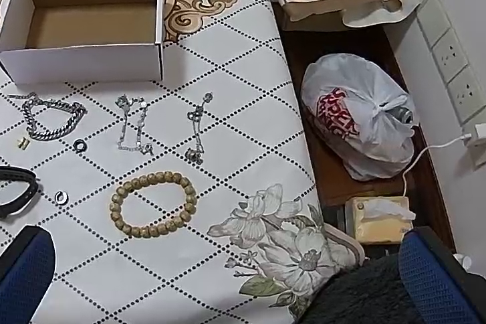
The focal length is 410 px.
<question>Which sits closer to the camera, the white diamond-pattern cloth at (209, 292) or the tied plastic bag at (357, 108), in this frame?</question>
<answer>The white diamond-pattern cloth, it seems.</answer>
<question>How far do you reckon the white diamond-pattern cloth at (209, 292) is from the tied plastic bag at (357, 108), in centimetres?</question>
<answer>It's about 52.6 centimetres.</answer>
